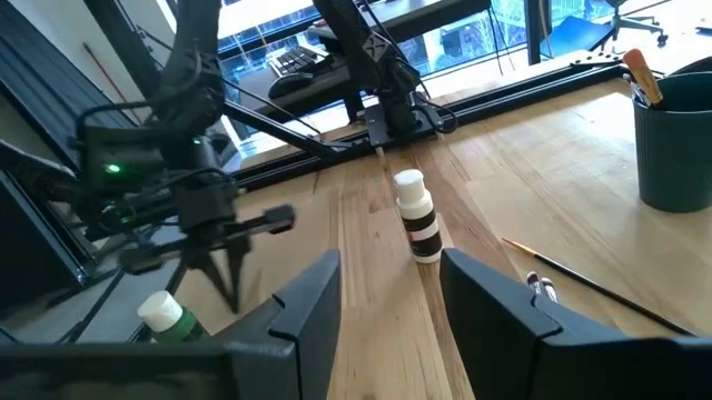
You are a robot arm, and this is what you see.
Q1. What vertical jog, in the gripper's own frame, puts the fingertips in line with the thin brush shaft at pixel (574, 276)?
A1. down 11.5 cm

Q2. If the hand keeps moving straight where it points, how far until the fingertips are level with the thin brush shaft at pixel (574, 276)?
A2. approx. 17.1 cm

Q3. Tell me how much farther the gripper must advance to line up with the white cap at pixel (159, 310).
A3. approx. 14.3 cm

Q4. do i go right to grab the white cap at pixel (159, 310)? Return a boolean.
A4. false

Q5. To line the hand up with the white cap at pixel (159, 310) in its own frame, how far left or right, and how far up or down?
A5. left 17.6 cm / down 13.0 cm

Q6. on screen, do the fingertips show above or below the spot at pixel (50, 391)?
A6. above

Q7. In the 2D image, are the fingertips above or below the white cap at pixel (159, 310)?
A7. above

